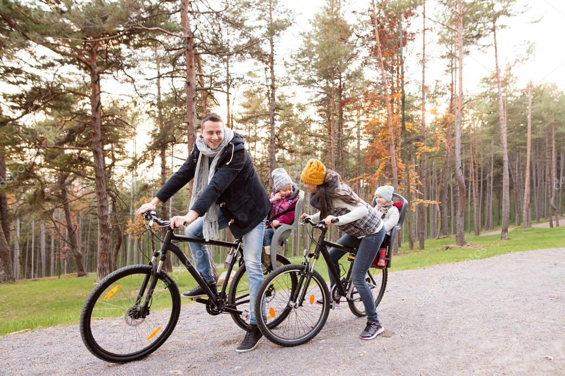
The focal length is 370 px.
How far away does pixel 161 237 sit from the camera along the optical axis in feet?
11.8

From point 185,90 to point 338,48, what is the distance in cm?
823

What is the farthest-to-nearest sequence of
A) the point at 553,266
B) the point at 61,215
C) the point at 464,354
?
the point at 61,215 > the point at 553,266 > the point at 464,354

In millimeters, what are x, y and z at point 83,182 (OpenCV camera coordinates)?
(-12798, -355, 23547)

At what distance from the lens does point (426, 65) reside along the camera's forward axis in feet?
64.8

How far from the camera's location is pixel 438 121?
68.4 feet

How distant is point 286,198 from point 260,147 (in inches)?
976

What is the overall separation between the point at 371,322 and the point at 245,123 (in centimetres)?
1834

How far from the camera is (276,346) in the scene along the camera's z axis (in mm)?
3732

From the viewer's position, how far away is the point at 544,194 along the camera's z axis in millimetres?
44875

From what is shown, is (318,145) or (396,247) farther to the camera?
(318,145)

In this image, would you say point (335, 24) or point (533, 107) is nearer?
point (335, 24)

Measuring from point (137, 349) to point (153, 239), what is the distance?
3.38ft

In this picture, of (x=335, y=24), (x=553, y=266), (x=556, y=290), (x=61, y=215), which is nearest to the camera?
(x=556, y=290)

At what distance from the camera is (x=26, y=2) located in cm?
917

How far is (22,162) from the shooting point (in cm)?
1295

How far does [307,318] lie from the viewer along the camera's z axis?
12.9 feet

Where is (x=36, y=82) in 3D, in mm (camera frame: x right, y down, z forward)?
(-8066, -3462, 12039)

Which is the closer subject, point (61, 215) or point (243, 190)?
point (243, 190)

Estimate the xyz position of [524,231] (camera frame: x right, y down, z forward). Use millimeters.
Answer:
(19208, 3413, 29062)

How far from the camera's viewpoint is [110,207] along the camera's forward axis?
93.8 ft

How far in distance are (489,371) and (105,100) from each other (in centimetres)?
1699

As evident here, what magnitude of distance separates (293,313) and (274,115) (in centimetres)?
1313
